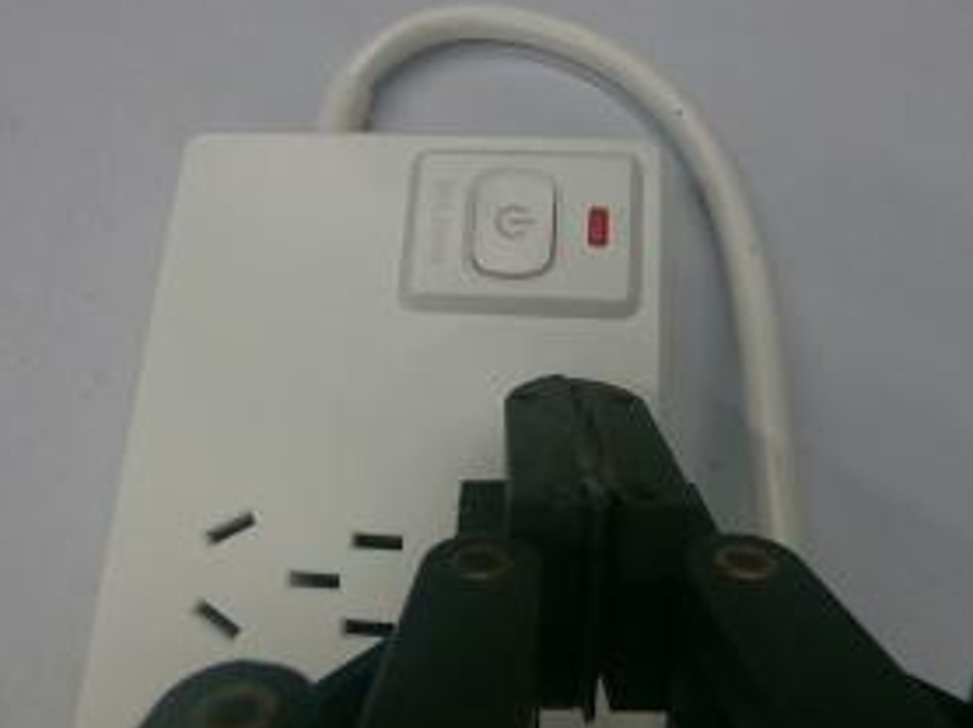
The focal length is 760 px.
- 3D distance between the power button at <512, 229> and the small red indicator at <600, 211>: 1.4 centimetres
